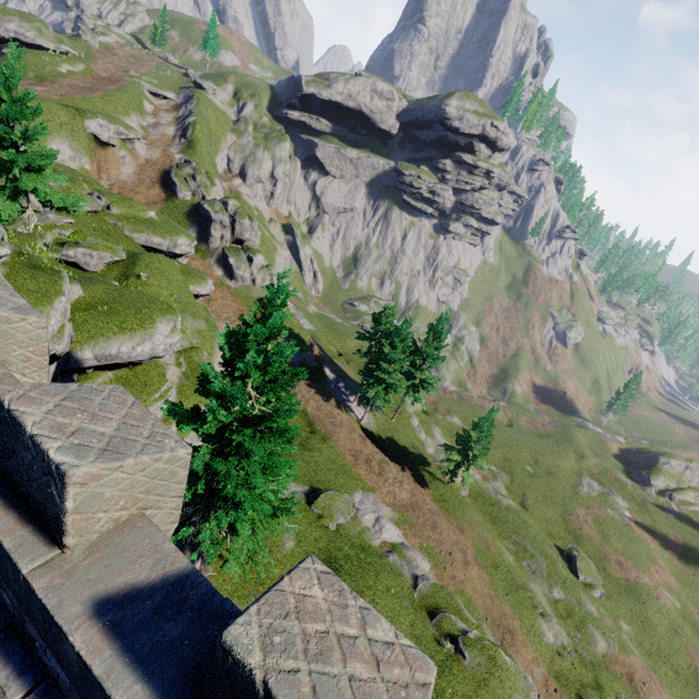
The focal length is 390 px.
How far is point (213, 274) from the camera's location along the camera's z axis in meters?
46.7

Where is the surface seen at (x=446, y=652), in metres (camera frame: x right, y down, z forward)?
(5.18, 16.06, 21.62)

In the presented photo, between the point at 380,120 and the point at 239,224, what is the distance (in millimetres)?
44156

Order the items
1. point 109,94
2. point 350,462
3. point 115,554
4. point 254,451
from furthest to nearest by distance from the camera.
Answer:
point 109,94
point 350,462
point 254,451
point 115,554

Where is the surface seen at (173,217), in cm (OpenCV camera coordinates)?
(-2190, -1647, 4846)

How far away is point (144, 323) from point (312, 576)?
19.8 meters

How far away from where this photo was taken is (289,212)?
75.0 meters

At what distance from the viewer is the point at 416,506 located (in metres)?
35.4

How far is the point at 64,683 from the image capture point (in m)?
3.39

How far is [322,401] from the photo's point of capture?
41014mm

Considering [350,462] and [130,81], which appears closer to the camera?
[350,462]

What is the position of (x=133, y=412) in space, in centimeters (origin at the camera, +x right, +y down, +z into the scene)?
(-233, 67, 431)

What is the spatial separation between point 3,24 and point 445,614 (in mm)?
92709

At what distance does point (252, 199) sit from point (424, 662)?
72.7 m

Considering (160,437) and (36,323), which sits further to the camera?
(36,323)

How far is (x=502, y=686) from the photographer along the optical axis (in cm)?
2107

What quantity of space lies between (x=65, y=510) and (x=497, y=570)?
39.0 metres

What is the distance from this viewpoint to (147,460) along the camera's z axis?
12.2 feet

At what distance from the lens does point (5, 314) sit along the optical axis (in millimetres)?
4877

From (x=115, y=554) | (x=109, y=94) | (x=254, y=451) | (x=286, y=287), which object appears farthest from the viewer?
(x=109, y=94)

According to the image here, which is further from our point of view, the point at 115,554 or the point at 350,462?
the point at 350,462

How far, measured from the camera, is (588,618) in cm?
3594

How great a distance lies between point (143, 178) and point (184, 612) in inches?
2326
